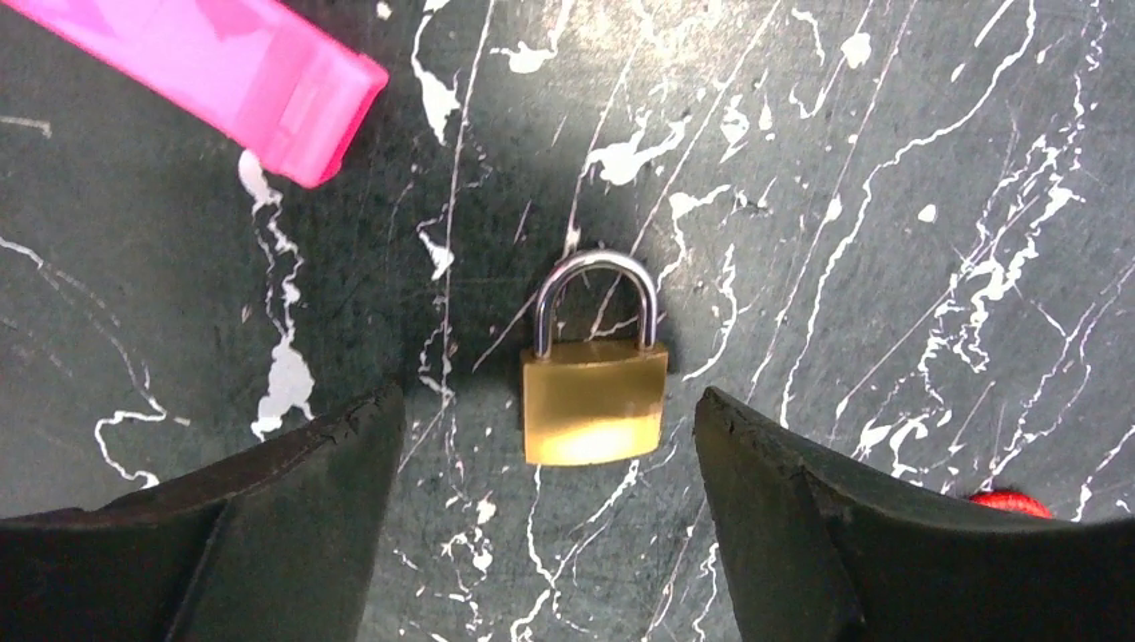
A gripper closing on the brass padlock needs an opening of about 3.6 centimeters.
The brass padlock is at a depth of 14.3 centimeters.
